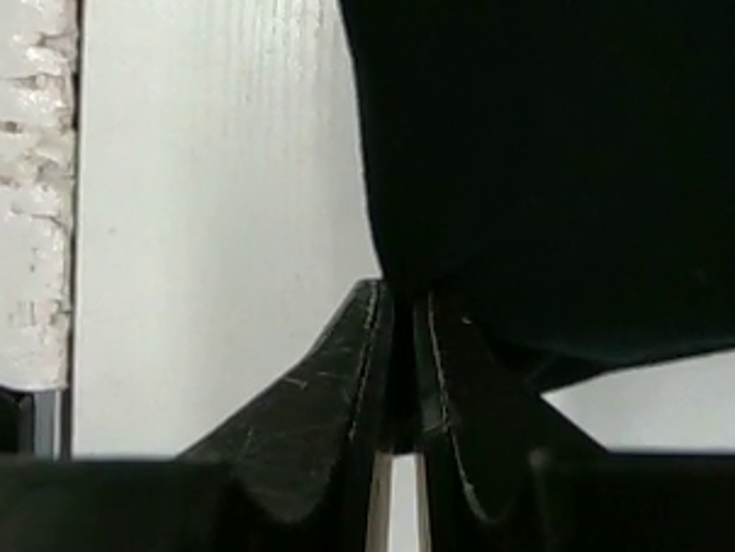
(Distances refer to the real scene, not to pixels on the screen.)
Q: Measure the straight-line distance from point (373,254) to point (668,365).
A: About 0.097 m.
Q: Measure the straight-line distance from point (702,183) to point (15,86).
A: About 0.212 m.
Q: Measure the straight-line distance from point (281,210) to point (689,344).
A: About 0.129 m.
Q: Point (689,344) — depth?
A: The camera is 0.274 m from point (689,344).
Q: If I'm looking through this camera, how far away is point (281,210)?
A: I'd estimate 0.303 m.
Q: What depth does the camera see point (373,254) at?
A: Looks like 0.302 m.
